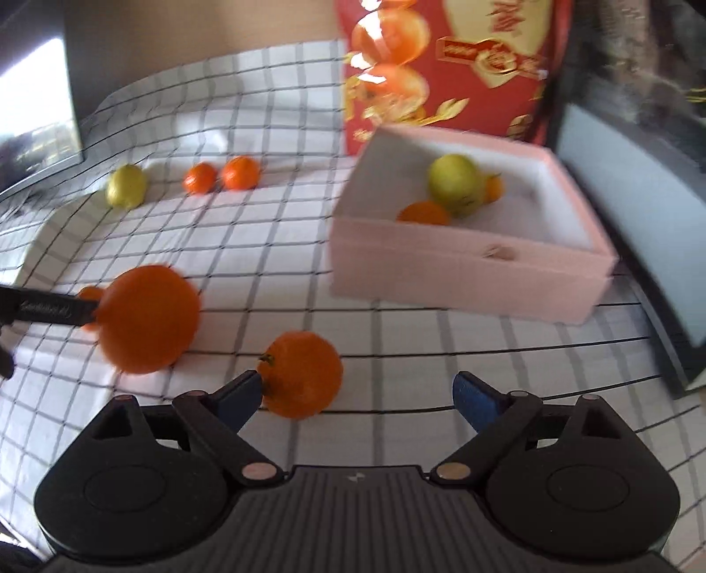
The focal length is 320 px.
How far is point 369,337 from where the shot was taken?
0.218 m

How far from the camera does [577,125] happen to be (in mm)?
279

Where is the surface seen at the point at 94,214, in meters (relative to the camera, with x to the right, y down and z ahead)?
(-0.374, -0.118, 0.351)

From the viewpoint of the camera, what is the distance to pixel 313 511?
4.6 centimetres

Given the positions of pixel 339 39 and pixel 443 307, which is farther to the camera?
pixel 339 39

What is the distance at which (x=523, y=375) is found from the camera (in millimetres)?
191

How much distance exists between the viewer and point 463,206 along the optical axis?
0.914 ft

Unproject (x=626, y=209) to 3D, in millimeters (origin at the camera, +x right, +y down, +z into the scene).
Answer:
(251, -81, 221)

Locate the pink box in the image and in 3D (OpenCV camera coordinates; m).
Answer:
[441, 273], at (0.055, -0.015, 0.207)

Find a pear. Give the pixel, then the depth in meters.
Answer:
(455, 185), 0.272 meters

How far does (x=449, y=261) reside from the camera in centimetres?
19.9

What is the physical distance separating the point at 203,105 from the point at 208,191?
0.147 metres

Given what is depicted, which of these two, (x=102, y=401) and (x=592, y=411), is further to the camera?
(x=102, y=401)

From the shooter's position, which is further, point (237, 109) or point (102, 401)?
point (237, 109)

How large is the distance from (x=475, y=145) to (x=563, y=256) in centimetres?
19.2

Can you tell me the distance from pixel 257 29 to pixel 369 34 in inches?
6.92

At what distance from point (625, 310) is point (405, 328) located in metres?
0.208

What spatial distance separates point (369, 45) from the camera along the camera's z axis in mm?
289

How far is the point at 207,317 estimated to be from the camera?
0.234 m
